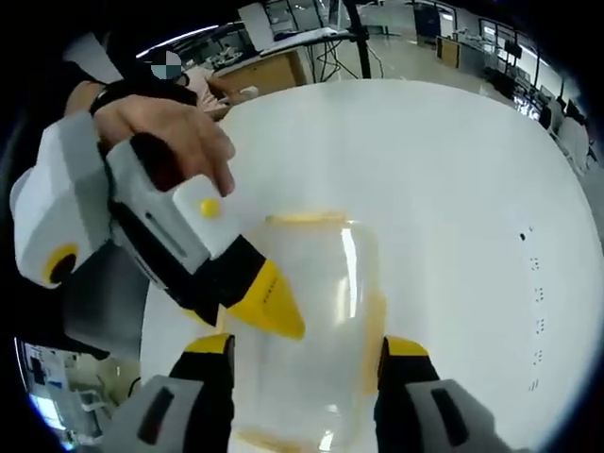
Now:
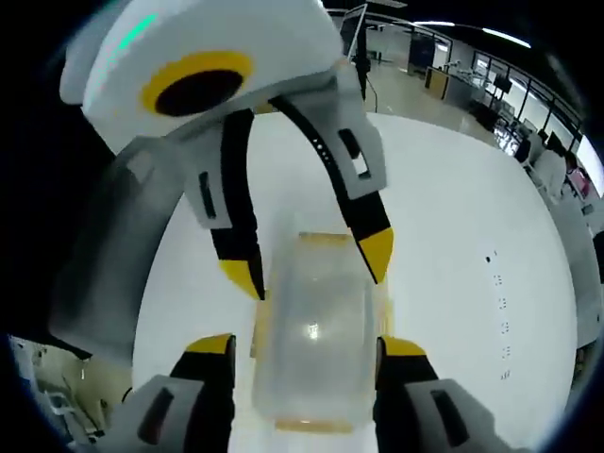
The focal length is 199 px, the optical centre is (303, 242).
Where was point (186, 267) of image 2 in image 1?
hidden
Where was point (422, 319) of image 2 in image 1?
[437, 315]
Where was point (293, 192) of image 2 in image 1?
[285, 171]
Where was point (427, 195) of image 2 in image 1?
[443, 160]
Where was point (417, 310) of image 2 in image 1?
[432, 303]
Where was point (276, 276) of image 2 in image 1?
hidden
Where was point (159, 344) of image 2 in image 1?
[161, 339]
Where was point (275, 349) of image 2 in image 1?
[261, 347]
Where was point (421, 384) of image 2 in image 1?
on the gripper
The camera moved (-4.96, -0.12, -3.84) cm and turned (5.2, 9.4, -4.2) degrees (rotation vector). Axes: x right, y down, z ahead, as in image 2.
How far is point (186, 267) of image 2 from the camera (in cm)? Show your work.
Match in image 1: hidden, so can't triangulate
Estimated depth ≈ 26.5 cm
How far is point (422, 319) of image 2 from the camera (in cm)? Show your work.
Match in image 1: (437, 315)
Lens distortion: too large to triangulate
Estimated depth ≈ 20.6 cm
